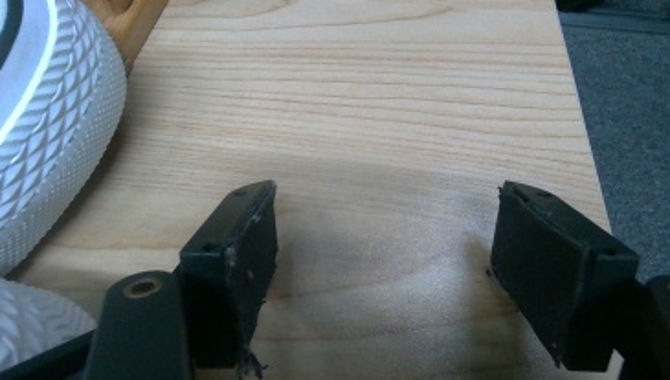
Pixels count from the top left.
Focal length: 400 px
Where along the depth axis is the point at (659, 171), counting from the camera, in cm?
The depth is 81.6cm.
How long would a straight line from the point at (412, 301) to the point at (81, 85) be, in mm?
Approximately 99mm.
